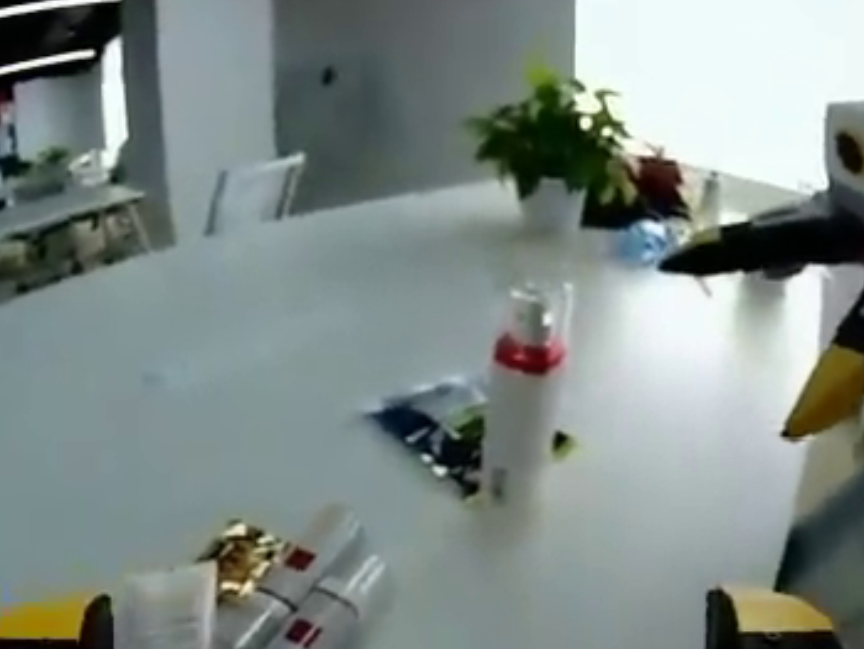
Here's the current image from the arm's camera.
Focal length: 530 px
(1) If this photo were converted to a disparity image with closer points shown lighter, which would be darker, the white bottle @ x=527, y=359 or the potted plant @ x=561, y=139?
Solution: the potted plant
(2) If the camera's near clipping plane were pushed steadily outward, which of the white bottle @ x=527, y=359 or the potted plant would get clipped first?
Solution: the white bottle
